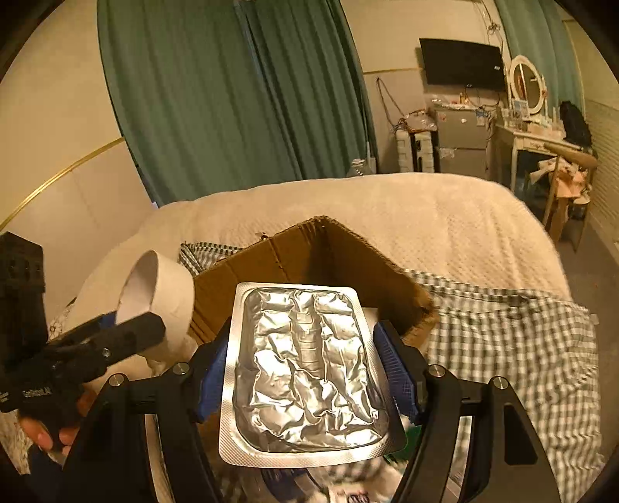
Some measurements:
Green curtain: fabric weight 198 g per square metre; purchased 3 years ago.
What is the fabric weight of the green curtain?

198 g per square metre

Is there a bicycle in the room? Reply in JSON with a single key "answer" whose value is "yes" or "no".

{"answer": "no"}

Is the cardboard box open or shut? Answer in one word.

Open

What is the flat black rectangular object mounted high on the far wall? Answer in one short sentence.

It is a television.

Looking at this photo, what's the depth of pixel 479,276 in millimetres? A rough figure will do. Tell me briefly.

331 mm from the camera.

